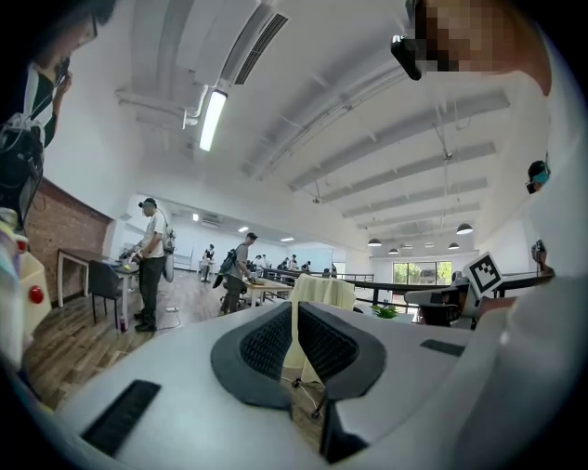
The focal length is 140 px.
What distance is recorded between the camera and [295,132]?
2198 millimetres

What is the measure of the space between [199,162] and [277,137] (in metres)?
2.079

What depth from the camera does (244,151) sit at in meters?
2.963

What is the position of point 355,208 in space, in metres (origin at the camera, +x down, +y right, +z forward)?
(-1.198, 2.771, 5.971)

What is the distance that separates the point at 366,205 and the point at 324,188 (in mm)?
2183

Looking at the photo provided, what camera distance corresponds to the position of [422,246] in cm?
548.5

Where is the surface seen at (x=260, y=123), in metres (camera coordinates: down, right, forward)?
(-2.131, -0.645, 2.212)

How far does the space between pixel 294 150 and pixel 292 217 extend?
2.405m

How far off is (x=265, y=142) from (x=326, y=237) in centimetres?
417.0

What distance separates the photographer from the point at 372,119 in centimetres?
195.3

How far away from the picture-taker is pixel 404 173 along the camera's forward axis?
3125 millimetres

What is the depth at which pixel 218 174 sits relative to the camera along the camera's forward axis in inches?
131.89

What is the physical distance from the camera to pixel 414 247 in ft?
18.838

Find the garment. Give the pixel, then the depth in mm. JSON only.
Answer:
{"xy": [320, 292], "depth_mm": 709}

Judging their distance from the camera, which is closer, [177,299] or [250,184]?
[177,299]

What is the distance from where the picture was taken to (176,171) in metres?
2.699

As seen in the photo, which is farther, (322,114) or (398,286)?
(322,114)

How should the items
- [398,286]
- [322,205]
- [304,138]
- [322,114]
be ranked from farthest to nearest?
[322,205], [304,138], [322,114], [398,286]
